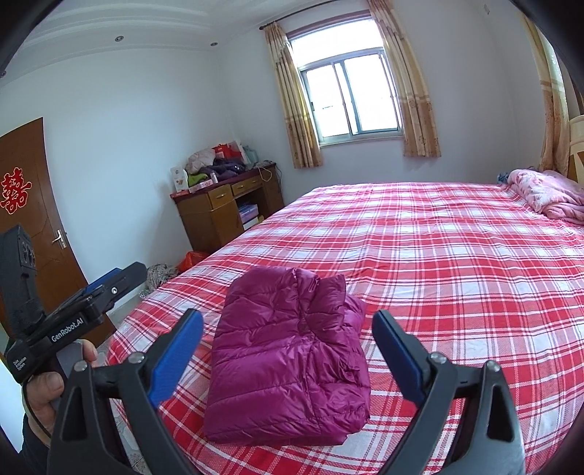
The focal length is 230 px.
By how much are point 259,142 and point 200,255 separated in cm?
156.4

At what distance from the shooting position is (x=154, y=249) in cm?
189.3

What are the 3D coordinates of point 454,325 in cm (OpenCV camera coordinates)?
(31.6, 14.5, 31.1)

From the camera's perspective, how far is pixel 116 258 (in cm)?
155.6

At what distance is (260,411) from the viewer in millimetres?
184

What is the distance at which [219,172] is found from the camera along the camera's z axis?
2.040 meters

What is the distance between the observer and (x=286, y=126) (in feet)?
7.303

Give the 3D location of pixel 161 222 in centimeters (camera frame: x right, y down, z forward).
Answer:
(-120.7, -24.9, 194.0)

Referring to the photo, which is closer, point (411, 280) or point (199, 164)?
point (411, 280)

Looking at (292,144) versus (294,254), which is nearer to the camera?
(294,254)

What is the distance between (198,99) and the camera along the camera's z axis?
2.053 metres

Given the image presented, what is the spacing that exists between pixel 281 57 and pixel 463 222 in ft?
7.892

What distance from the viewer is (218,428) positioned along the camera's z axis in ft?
0.579

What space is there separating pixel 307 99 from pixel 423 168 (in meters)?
1.431

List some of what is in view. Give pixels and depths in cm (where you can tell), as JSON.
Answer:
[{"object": "brown wooden desk", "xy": [222, 208], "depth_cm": 193.1}, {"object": "curtained window", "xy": [350, 98]}, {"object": "red-and-white plaid sheet", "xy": [438, 255], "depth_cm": 51.8}]

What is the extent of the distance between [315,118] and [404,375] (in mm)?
2637

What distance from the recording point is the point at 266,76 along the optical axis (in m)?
2.075

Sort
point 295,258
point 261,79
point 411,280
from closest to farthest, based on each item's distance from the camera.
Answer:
point 411,280 < point 295,258 < point 261,79
